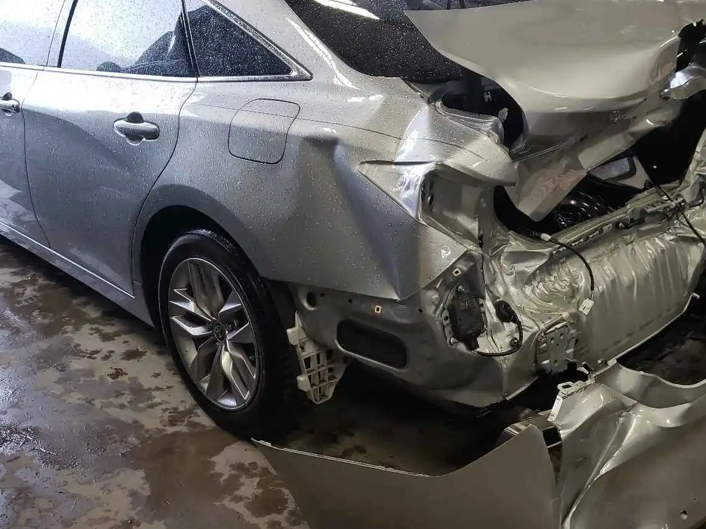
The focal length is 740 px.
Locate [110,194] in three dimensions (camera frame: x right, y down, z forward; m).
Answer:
(-0.82, -0.24, 2.52)

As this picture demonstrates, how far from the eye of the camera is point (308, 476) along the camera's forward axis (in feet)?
6.20

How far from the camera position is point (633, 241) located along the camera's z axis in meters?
2.20

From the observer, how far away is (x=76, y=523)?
2124 mm

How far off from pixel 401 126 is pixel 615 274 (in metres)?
0.79

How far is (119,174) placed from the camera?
2.45 metres

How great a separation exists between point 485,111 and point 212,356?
1.22 m

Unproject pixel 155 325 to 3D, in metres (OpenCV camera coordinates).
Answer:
(-0.71, 0.22, 2.68)

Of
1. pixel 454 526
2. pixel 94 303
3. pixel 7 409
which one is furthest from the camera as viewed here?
pixel 94 303

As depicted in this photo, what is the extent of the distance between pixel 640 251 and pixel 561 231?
0.34 metres

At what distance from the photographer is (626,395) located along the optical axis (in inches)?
68.7

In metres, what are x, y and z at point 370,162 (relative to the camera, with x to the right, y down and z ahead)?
(0.04, -0.24, 1.73)

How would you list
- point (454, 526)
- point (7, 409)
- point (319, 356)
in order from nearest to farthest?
1. point (454, 526)
2. point (319, 356)
3. point (7, 409)

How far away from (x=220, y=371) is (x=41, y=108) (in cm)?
126

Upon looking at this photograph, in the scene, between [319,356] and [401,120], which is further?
[319,356]

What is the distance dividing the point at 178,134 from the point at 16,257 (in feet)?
7.48

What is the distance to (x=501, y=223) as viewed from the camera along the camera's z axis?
72.3 inches

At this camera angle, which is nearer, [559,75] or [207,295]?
[559,75]

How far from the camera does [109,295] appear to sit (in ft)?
9.37

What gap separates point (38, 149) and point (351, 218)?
1.65 m

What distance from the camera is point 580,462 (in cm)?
163

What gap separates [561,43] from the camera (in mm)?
1819

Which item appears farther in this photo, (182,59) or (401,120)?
(182,59)
